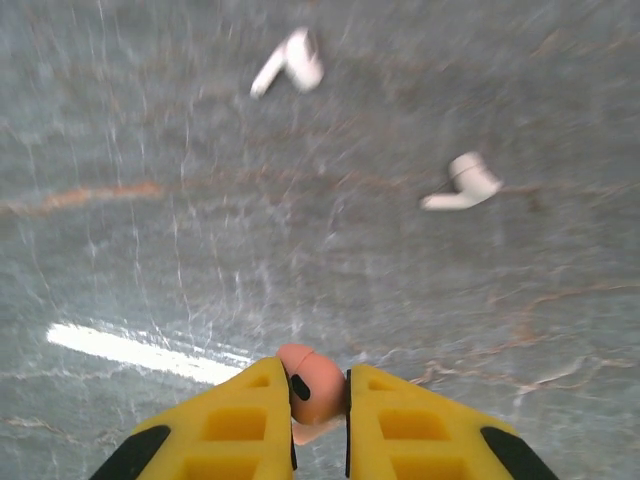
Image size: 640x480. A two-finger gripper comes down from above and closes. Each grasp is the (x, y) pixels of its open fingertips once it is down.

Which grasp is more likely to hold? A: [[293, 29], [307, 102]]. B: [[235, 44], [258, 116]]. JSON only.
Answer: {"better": "A", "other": "slips"}

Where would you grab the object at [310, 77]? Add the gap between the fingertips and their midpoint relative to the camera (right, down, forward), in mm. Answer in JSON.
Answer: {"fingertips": [[280, 13], [309, 121]], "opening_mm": 48, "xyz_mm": [-13, -75, 172]}

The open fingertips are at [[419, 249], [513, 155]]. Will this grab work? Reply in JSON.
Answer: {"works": true}

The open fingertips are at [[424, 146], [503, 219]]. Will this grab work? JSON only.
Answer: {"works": true}

